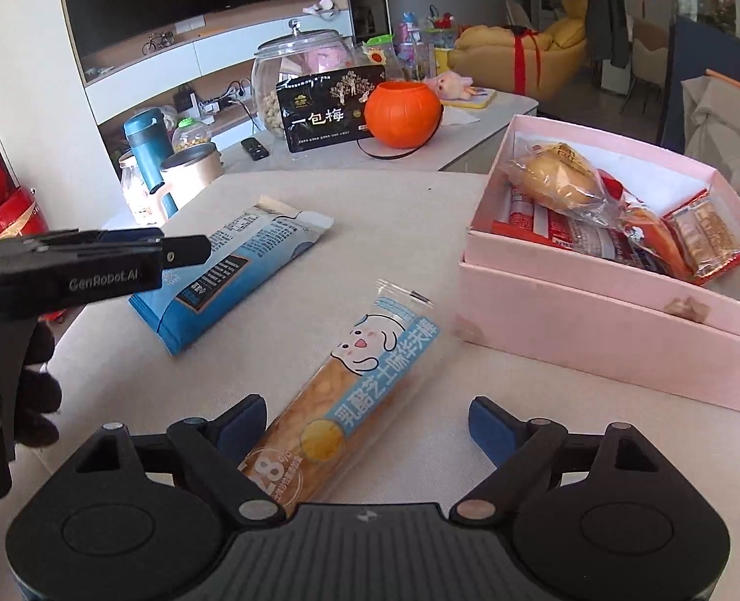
camera depth of the pale bench at (402, 218): 27.7 centimetres.
distance camera to the cheese wafer packet at (358, 382): 12.8 centimetres.
depth order the pink box at (585, 298) vs the spot at (299, 92) - farther: The spot at (299, 92).
